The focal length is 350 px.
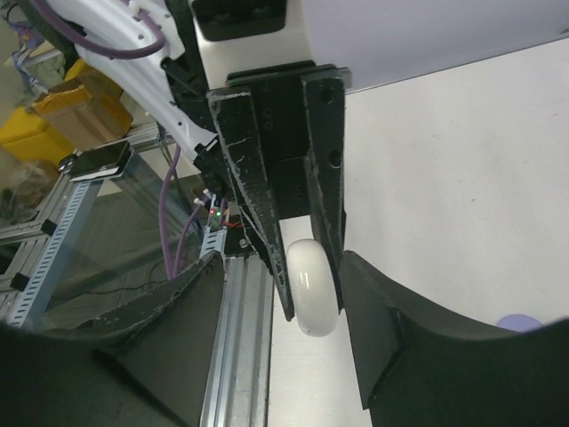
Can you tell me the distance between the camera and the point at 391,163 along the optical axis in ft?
1.737

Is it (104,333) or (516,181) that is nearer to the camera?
(104,333)

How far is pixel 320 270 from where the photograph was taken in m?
0.165

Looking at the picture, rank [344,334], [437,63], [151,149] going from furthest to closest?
[151,149] > [437,63] > [344,334]

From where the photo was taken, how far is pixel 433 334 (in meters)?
0.061

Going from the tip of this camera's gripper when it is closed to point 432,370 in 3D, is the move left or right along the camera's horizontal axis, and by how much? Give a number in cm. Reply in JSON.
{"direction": "right", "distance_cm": 2.7}

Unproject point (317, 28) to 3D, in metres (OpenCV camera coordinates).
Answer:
(0.061, -0.355, 0.653)

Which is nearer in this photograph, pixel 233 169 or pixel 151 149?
pixel 233 169

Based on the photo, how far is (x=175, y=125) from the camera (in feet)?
1.438

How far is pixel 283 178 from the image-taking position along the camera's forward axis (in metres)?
0.215

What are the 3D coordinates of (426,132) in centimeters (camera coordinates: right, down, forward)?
(22.1, -13.2, 54.2)

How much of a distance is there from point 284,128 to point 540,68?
22.05 inches

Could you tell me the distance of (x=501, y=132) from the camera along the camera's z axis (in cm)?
49.4

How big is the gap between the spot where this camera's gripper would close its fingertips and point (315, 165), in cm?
5.9

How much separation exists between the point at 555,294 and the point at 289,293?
332 mm

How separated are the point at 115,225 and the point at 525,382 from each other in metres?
0.884

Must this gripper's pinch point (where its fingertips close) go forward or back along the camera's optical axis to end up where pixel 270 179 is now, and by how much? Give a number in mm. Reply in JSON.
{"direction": "forward", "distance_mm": 65}

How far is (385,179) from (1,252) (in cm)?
80.9

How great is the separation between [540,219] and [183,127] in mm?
447

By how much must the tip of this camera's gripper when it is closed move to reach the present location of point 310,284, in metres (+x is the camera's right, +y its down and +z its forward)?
(0.013, 0.014, 0.012)

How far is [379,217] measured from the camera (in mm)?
481

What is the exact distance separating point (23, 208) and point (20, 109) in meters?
0.732

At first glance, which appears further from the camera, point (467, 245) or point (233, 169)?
point (467, 245)

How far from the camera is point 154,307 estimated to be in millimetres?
85

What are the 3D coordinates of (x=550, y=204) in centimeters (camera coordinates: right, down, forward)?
(31.9, -1.4, 41.2)

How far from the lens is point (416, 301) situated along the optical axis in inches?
3.56

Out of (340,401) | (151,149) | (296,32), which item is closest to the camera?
(296,32)
